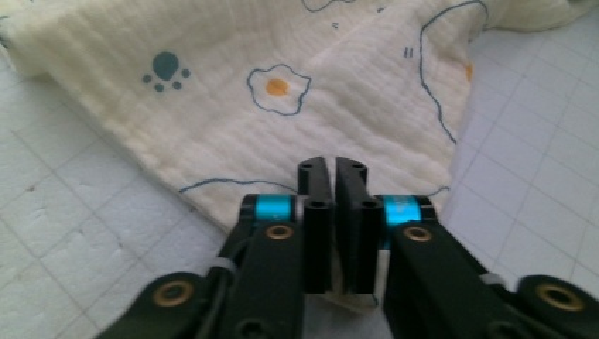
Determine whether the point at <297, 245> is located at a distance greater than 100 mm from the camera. No
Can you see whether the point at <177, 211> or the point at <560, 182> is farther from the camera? The point at <560, 182>
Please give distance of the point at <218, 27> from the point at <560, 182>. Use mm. About 155 mm
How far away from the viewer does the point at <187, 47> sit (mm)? About 109 mm
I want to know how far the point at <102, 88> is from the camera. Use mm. About 98 mm
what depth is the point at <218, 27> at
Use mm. About 114 mm
